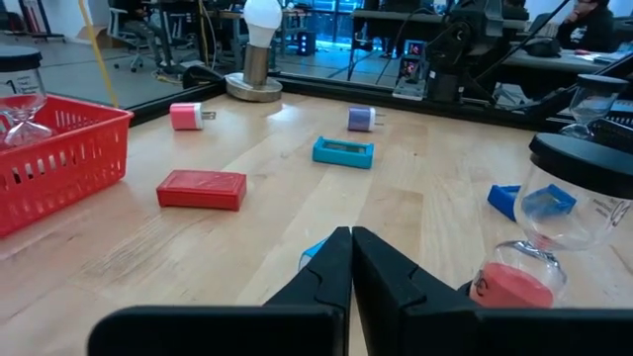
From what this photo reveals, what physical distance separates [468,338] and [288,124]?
0.409 m

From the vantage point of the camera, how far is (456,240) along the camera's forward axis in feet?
0.761

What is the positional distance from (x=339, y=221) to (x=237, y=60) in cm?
363.0

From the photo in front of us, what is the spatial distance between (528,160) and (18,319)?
46.0 cm

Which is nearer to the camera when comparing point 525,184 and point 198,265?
point 525,184

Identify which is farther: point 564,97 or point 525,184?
point 564,97

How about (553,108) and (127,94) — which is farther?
(127,94)

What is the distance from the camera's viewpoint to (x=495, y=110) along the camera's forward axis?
1.615 ft

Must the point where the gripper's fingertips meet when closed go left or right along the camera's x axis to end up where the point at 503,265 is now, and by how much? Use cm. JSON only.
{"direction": "right", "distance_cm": 7.8}

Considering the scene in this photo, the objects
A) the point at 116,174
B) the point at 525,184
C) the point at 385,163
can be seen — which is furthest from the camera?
the point at 385,163

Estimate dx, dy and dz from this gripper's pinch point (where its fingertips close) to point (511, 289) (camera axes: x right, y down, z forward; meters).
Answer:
(0.079, 0.031, 0.038)

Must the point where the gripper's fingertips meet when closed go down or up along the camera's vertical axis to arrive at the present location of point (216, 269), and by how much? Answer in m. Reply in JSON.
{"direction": "down", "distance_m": 0.033}

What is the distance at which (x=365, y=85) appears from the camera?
0.586m

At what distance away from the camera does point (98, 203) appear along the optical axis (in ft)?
0.790

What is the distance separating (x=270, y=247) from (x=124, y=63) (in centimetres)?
463.3

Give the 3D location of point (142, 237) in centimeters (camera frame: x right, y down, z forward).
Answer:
(-11.7, 3.7, 21.1)

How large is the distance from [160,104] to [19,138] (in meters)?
0.192

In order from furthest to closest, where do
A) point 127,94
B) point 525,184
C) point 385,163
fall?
point 127,94
point 385,163
point 525,184

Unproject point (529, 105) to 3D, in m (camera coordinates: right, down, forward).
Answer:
(0.323, -0.118, 0.488)

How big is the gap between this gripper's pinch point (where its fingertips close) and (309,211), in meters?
0.144

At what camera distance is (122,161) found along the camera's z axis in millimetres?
263

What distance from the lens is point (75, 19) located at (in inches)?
191.62

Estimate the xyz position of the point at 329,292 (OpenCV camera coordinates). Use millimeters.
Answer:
(2, 22, 63)

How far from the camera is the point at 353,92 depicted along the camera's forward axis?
1.800 ft

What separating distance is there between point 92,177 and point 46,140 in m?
0.048

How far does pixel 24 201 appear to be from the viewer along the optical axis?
0.661 ft

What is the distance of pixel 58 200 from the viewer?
0.224 m
